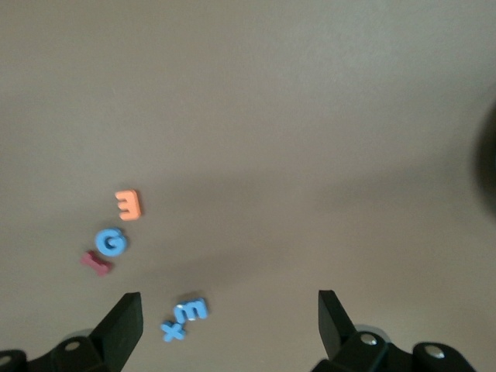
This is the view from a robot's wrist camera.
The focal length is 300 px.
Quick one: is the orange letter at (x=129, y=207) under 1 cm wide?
no
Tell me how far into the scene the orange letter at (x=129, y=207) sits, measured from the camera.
Depth: 328 mm.
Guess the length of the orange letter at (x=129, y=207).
It's about 33 mm long.
